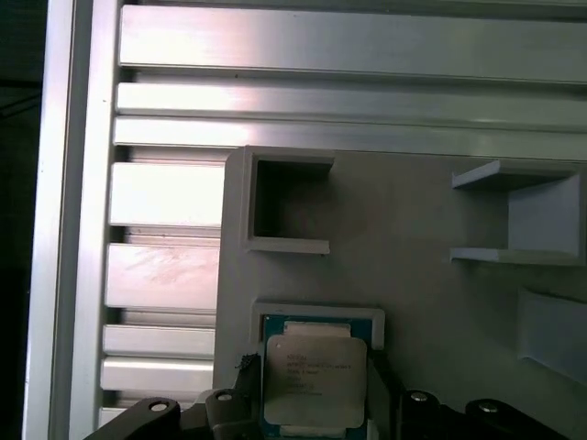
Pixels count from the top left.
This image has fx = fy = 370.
| farther-by the spot at (257, 139) vs the cpu at pixel (312, 366) | 2.8cm |
| camera-to-spot at (370, 246) distance | 17.0cm |
| Euclidean distance the cpu at pixel (312, 366) to the spot at (257, 139) | 10.8cm |
| excess range of the spot at (549, 80) relative to the spot at (194, 413) | 7.5cm |
| camera depth of the spot at (94, 361) | 17.5cm |
| the spot at (235, 69) z distance from camera | 18.0cm |
| camera depth of the spot at (375, 214) | 17.1cm |
